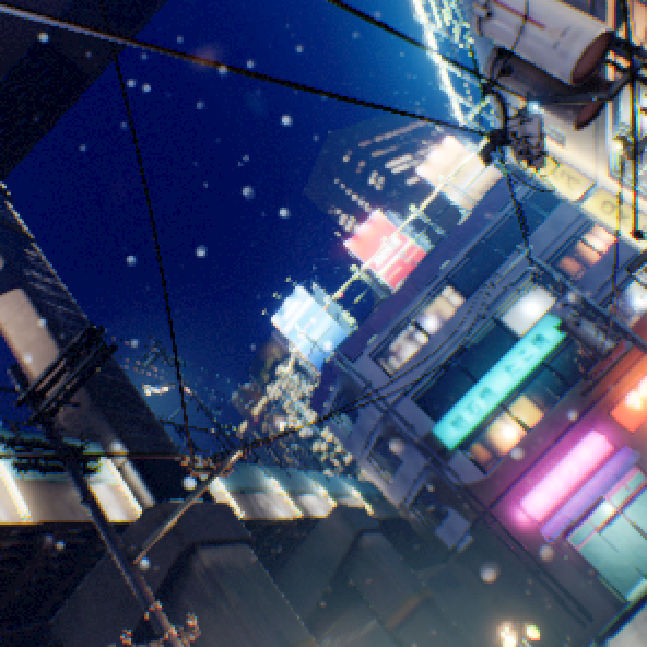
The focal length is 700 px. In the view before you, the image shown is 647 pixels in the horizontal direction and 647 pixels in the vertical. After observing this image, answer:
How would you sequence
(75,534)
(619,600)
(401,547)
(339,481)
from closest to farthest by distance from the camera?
(75,534) → (619,600) → (339,481) → (401,547)

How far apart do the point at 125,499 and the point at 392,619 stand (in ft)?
48.6

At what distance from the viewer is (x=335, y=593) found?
101 feet

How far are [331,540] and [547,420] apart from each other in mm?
11010

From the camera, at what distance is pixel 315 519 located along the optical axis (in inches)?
1177

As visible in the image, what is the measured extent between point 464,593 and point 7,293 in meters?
56.0

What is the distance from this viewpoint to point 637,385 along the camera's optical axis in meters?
32.3

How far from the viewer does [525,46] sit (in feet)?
29.4

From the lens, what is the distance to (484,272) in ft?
118

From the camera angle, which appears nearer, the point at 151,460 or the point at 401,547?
the point at 151,460

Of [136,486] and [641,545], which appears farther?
[641,545]

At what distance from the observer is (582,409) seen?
107 feet

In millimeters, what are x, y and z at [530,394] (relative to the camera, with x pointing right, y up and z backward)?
(9179, -2940, -34080)

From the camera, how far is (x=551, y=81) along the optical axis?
9.86 m

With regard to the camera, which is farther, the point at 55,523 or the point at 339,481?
the point at 339,481

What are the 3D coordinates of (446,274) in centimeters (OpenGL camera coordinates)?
(597, 270, -3596)

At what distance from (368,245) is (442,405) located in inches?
384

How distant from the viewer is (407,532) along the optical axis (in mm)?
49396

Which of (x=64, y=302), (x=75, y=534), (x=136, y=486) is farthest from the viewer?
(x=64, y=302)

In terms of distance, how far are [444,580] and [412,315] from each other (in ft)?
121

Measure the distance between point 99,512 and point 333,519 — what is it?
806 inches

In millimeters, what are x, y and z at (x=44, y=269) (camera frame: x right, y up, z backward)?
(-9936, 1947, -23773)

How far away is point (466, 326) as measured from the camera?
35020 mm
